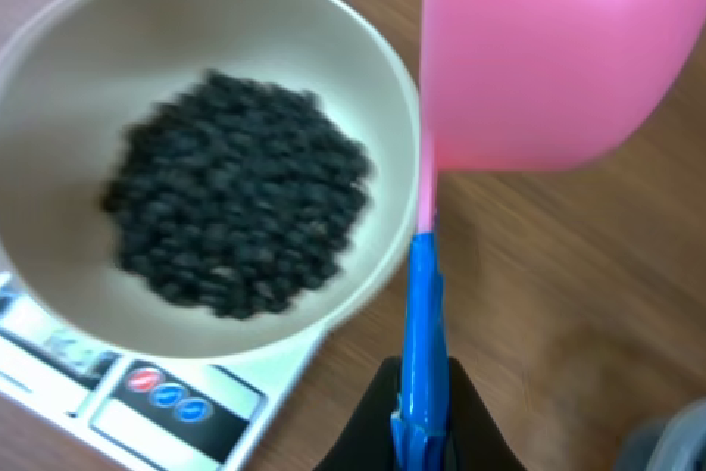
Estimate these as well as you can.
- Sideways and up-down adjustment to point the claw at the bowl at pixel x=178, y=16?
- 11.2 centimeters left, 6.0 centimeters up
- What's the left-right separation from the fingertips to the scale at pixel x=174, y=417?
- 12.4 centimeters left
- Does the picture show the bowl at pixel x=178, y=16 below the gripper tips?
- no
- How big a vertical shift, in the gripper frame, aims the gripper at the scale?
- 12.2 centimeters down
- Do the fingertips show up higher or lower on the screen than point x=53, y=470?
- higher
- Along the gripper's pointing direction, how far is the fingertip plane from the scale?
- 9.7 centimeters
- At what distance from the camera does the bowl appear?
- 21.6 centimeters
